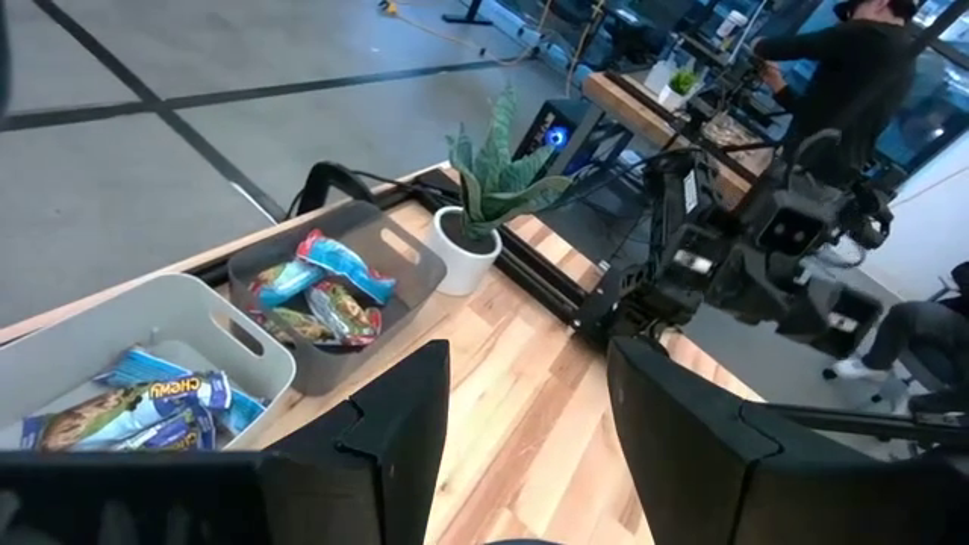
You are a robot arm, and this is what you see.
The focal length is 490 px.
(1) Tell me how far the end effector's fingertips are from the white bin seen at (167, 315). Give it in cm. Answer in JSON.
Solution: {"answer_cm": 41.0}
